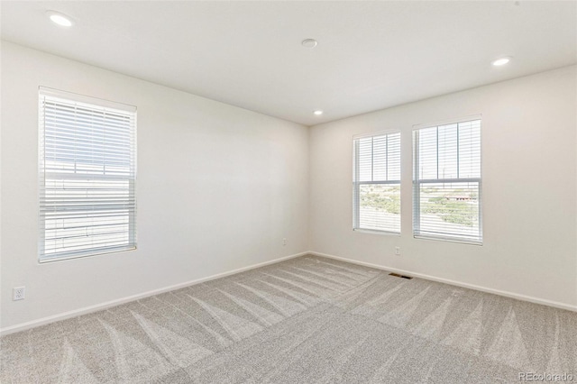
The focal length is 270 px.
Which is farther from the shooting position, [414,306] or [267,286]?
[267,286]

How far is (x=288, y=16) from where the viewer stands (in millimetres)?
2104

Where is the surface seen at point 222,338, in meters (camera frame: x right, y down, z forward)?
(-0.58, 1.28, 2.37)

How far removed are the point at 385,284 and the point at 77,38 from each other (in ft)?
14.4

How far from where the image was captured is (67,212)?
2.80 m

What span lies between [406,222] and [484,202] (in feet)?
3.47

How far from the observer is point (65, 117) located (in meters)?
2.80

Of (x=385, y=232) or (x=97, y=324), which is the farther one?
(x=385, y=232)

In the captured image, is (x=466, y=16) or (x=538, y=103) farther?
(x=538, y=103)

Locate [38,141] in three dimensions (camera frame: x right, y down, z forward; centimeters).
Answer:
(-243, -49, 263)

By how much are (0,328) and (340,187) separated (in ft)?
15.1

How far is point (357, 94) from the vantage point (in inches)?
148

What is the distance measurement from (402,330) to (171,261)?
2.81 meters

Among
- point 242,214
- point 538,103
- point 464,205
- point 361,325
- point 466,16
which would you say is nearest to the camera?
point 466,16

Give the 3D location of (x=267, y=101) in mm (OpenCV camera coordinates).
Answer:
(-320, -1367, 4082)

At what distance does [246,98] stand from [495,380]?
3.94 metres

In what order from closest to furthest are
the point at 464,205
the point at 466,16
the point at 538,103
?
the point at 466,16
the point at 538,103
the point at 464,205

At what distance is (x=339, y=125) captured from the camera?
200 inches

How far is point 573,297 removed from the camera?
9.54 ft

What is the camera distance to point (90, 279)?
2.91m

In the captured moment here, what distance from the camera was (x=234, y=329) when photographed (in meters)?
2.53

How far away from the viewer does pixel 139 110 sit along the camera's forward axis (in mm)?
3271

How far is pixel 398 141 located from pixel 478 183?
1255 mm
